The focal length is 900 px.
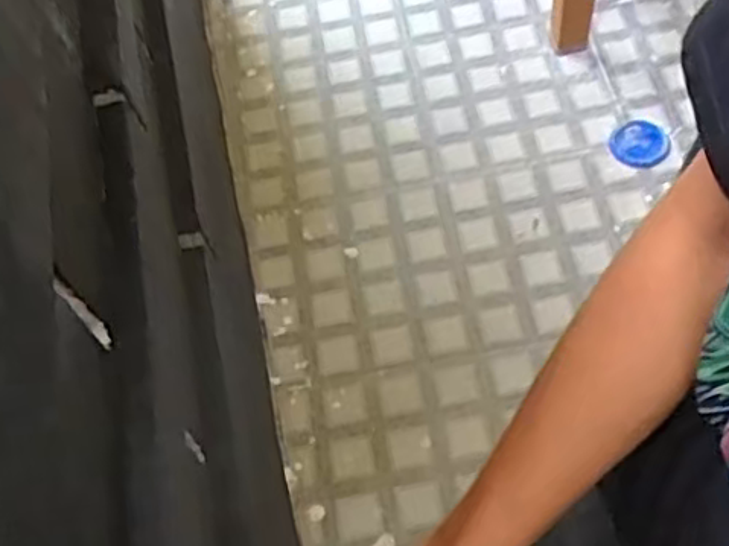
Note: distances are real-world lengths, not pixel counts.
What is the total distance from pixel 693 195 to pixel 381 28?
1.748m

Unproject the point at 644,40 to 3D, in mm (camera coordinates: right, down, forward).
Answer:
(630, -523, 1995)

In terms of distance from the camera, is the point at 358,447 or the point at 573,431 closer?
the point at 573,431

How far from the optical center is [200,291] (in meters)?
1.193

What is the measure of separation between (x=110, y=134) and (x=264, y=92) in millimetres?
1082

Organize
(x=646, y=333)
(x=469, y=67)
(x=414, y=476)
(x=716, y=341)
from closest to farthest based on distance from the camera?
(x=716, y=341)
(x=646, y=333)
(x=414, y=476)
(x=469, y=67)

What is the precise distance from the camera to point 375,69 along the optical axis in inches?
79.73

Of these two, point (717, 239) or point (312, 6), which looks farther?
point (312, 6)

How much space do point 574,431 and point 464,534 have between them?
84mm

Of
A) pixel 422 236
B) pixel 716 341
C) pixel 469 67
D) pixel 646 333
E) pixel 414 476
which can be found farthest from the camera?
pixel 469 67

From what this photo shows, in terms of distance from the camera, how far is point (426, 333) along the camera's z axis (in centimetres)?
165.9

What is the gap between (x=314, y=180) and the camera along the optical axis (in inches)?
73.72

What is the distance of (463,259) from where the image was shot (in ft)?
5.685

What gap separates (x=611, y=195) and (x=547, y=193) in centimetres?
12.6

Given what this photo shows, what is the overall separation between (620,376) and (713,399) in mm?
48

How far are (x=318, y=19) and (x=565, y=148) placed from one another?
0.693 metres

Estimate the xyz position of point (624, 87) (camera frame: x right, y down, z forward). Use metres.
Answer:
(0.567, -0.404, 1.934)

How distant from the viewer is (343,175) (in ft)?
6.145

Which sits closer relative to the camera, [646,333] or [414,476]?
[646,333]

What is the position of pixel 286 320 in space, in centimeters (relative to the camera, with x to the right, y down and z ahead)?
(-14.4, 8.8, 170.3)

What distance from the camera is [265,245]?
177.1cm

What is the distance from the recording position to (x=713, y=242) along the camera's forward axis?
41.6 cm

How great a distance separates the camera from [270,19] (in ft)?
6.979
